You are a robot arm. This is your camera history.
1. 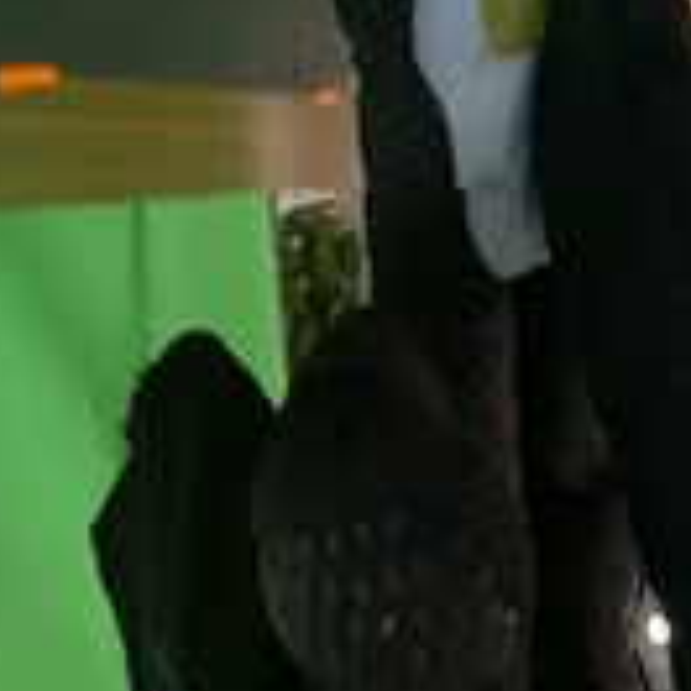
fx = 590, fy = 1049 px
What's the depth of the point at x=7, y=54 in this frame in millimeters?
232 millimeters
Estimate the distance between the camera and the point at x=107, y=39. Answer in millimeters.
242 millimeters
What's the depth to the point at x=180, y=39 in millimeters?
257 millimeters
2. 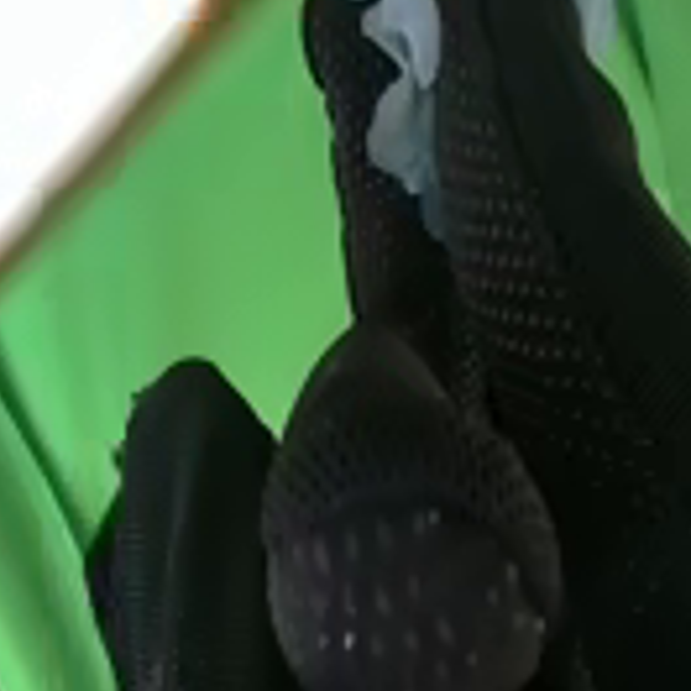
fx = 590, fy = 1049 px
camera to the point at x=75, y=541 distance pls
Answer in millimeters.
1336 millimeters
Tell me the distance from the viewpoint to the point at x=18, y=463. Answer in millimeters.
1337 millimeters
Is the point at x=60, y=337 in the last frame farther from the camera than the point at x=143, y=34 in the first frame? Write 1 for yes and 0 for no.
1
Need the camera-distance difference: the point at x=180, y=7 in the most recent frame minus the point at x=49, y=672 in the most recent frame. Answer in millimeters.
-974 millimeters
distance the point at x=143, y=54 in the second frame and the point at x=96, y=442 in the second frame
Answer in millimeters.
1053 millimeters
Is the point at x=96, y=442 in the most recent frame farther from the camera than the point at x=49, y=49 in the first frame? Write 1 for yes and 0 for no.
1
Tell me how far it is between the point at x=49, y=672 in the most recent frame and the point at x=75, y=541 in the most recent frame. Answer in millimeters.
168 millimeters
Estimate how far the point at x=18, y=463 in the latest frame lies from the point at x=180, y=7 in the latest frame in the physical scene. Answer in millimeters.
1215 millimeters
